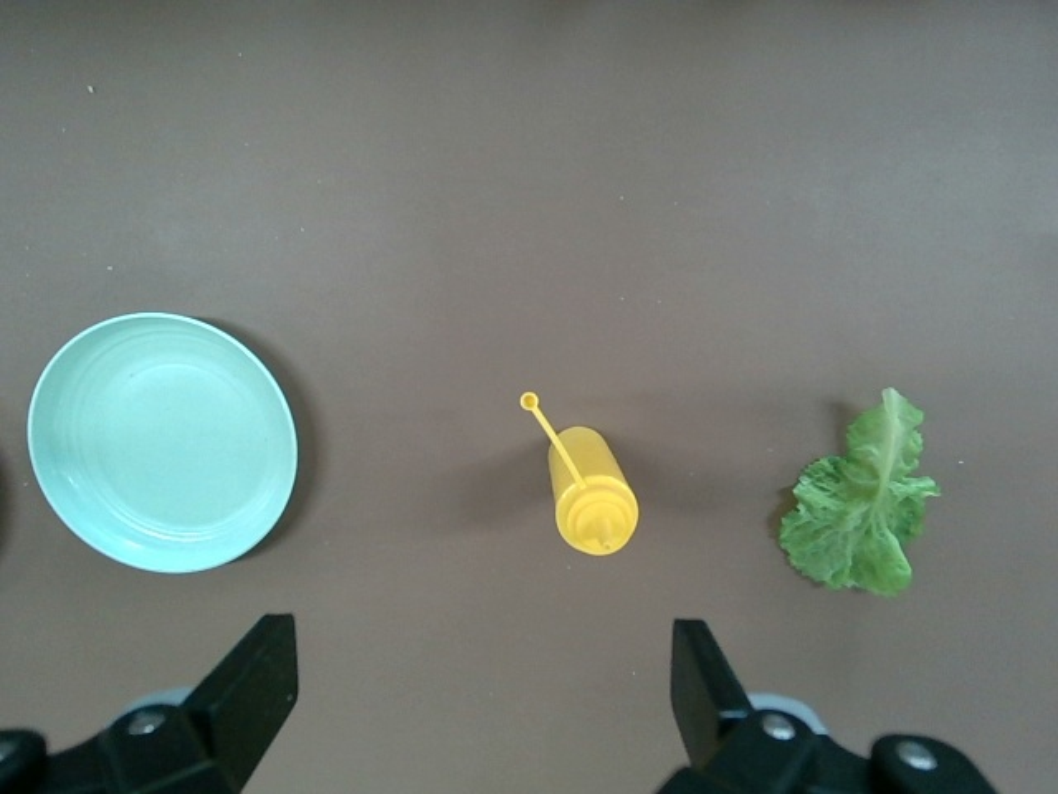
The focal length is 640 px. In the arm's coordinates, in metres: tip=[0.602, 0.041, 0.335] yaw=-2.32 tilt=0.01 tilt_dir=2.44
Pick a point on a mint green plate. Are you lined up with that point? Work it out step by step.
Mint green plate: pixel (162, 439)
Going straight down, the gripper lands at: (514, 420)
Offset right in the image ≈ -0.273 m
Offset up in the image ≈ -0.010 m
Image right, in the arm's axes = (cos(yaw), sin(yaw)) = (cos(-2.32), sin(-2.32)) = (-0.681, -0.732)
Image up, in the arm's axes = (-sin(yaw), cos(yaw)) = (0.732, -0.681)
Move = offset right × image right + offset up × image up = -0.273 × (-0.681, -0.732) + (-0.010) × (0.732, -0.681) = (0.179, 0.207) m
Target = tip + move = (0.602, 0.041) + (0.179, 0.207) = (0.781, 0.248) m
Length of the move = √(0.179² + 0.207²) = 0.274 m
Lined up (within 0.02 m)? 0.274 ≥ 0.02, so no
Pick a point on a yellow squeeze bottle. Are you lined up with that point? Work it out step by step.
Yellow squeeze bottle: pixel (597, 508)
Going straight down, the gripper lands at: (514, 420)
Offset right in the image ≈ 0.048 m
Offset up in the image ≈ -0.025 m
Image right, in the arm's axes = (cos(yaw), sin(yaw)) = (cos(-2.32), sin(-2.32)) = (-0.681, -0.732)
Image up, in the arm's axes = (-sin(yaw), cos(yaw)) = (0.732, -0.681)
Move = offset right × image right + offset up × image up = 0.048 × (-0.681, -0.732) + (-0.025) × (0.732, -0.681) = (-0.051, -0.018) m
Target = tip + move = (0.602, 0.041) + (-0.051, -0.018) = (0.551, 0.023) m
Length of the move = √((-0.051)² + (-0.018)²) = 0.054 m
Lined up (within 0.02 m)? 0.054 ≥ 0.02, so no
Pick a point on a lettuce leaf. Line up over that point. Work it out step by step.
Lettuce leaf: pixel (862, 503)
Going straight down, the gripper lands at: (514, 420)
Offset right in the image ≈ 0.268 m
Offset up in the image ≈ -0.065 m
Image right, in the arm's axes = (cos(yaw), sin(yaw)) = (cos(-2.32), sin(-2.32)) = (-0.681, -0.732)
Image up, in the arm's axes = (-sin(yaw), cos(yaw)) = (0.732, -0.681)
Move = offset right × image right + offset up × image up = 0.268 × (-0.681, -0.732) + (-0.065) × (0.732, -0.681) = (-0.230, -0.152) m
Target = tip + move = (0.602, 0.041) + (-0.230, -0.152) = (0.372, -0.111) m
Length of the move = √((-0.230)² + (-0.152)²) = 0.276 m
Lined up to begin with (within 0.02 m)? 0.276 ≥ 0.02, so no
